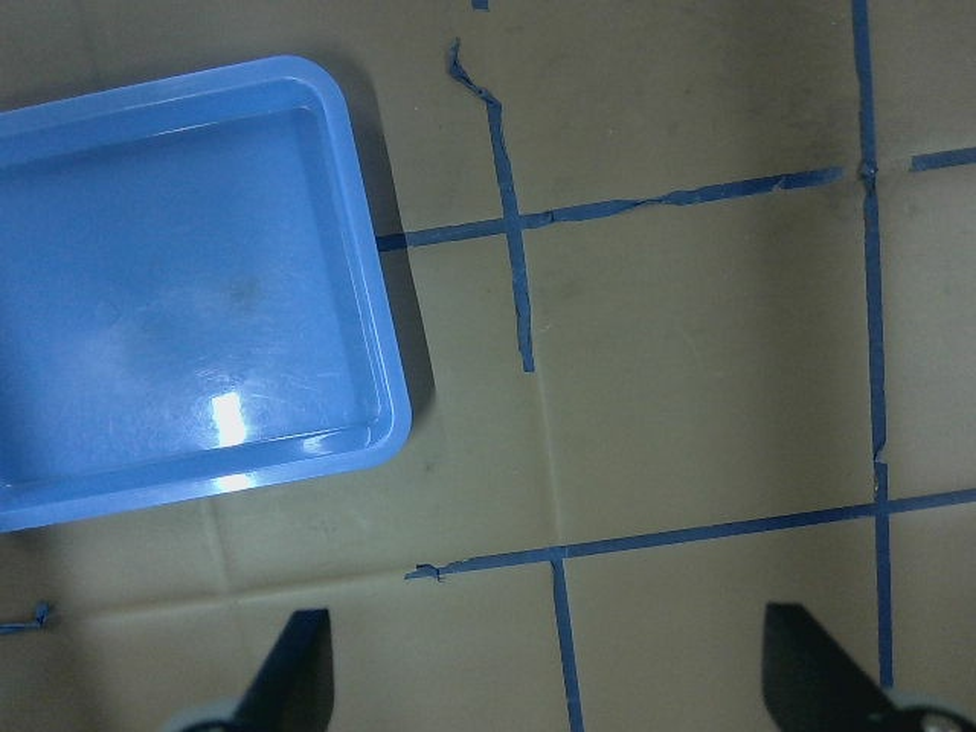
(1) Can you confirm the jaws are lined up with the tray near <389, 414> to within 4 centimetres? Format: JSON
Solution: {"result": false}
